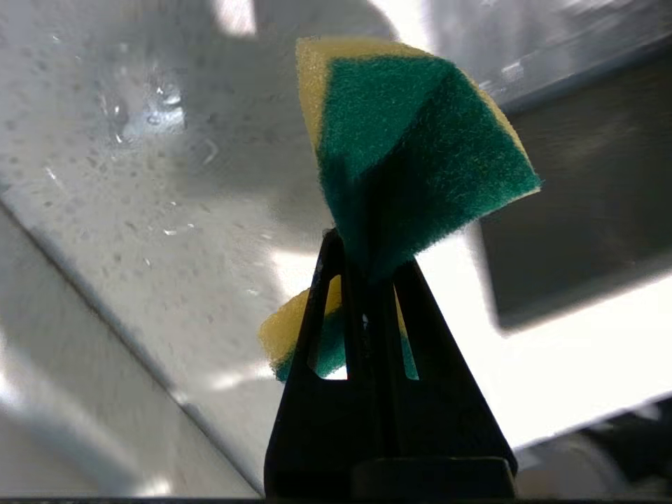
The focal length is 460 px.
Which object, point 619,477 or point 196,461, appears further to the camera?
point 619,477

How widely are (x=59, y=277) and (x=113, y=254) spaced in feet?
0.078

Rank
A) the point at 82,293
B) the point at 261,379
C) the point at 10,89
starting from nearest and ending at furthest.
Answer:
the point at 10,89 → the point at 82,293 → the point at 261,379

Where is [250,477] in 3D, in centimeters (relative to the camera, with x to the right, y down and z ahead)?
(-5.1, 13.6, 26.9)

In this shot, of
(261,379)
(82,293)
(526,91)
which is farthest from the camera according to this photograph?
(526,91)

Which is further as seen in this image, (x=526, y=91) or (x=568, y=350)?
(x=526, y=91)

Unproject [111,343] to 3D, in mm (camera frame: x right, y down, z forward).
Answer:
(-99, 40, 197)

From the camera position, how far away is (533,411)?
0.282 metres

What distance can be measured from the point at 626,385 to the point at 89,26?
0.334m

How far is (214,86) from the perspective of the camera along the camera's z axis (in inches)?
6.28

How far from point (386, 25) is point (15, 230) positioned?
0.156 m

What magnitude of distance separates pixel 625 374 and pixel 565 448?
310 millimetres

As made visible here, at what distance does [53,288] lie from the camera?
6.84 inches

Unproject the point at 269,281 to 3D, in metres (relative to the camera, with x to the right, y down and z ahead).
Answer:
(-0.030, 0.013, 0.206)

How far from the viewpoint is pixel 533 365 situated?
263 millimetres

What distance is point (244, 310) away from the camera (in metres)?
0.211

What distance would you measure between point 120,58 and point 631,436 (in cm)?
58.9

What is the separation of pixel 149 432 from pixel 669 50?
18.90 inches

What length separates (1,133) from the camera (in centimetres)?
14.9

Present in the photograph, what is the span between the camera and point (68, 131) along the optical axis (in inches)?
6.08

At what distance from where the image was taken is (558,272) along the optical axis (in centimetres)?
25.9

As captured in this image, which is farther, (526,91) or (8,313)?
(526,91)

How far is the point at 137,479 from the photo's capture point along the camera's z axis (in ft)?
0.624
